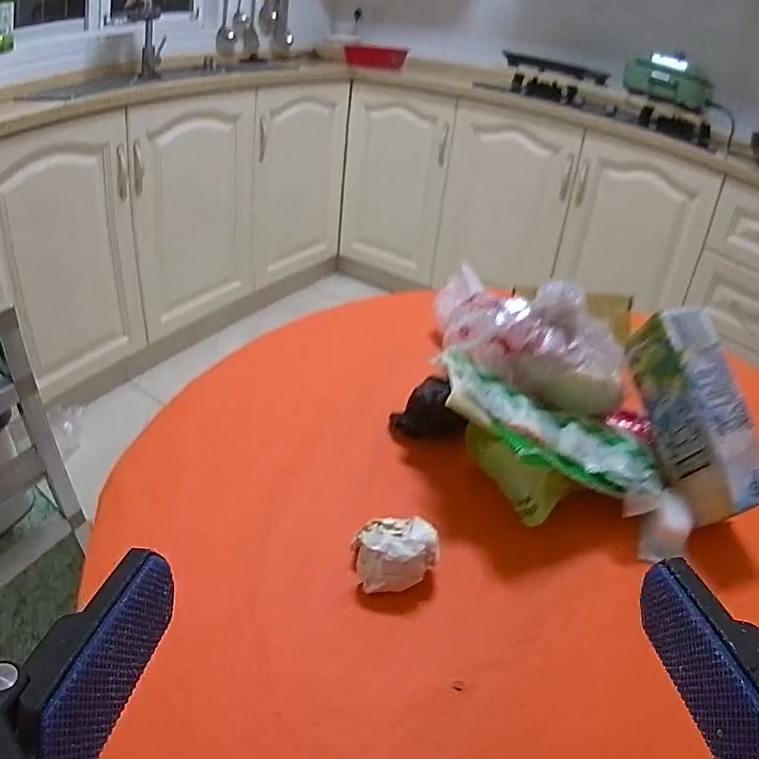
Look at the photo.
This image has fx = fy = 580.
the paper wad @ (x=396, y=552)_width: 5 cm
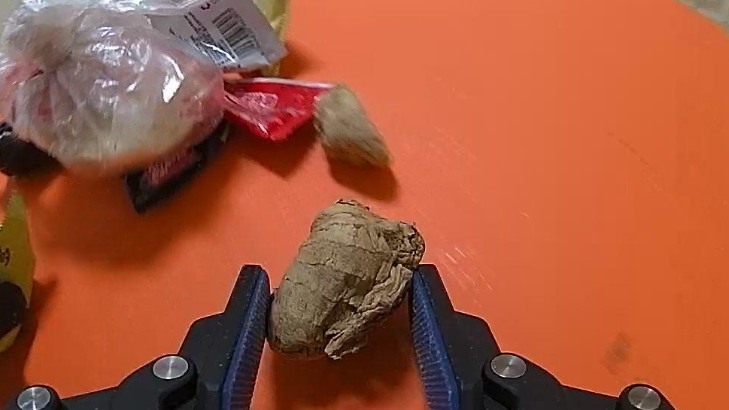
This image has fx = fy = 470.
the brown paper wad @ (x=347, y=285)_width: 3 cm
